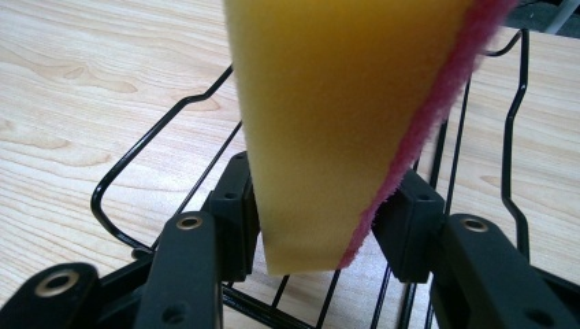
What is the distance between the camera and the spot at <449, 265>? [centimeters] 6.6 cm.
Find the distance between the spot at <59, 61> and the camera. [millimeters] 238 mm.
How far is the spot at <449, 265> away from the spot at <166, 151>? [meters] 0.168 m.
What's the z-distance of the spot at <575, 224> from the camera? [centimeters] 15.7 cm.
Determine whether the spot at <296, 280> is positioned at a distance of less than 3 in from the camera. Nope.
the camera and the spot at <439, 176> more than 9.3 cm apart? Yep.
